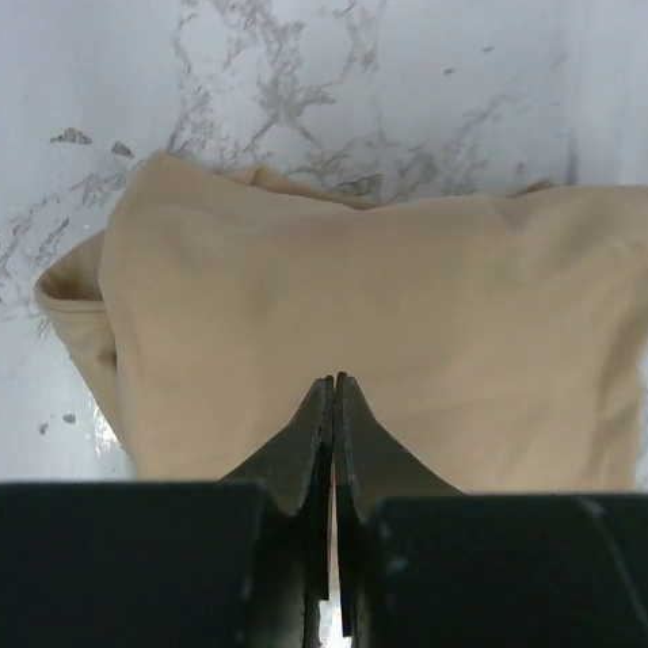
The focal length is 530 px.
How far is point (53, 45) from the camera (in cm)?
21.8
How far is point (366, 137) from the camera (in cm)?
25.1
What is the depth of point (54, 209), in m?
0.228
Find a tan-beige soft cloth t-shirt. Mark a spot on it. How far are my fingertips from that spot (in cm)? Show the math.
Where the fingertips would meet: pixel (333, 391), depth: about 14.9 cm
Tan-beige soft cloth t-shirt: pixel (490, 321), depth: about 22.4 cm
Forward = object depth - fingertip depth = 22.4 - 14.9 = 7.5 cm
Right of the fingertips: about 6.5 cm
Down from the fingertips: about -2.0 cm
Total distance = sqrt(forward^2 + right^2 + down^2) = sqrt(7.5^2 + 6.5^2 + (-2.0)^2) = 10.1 cm
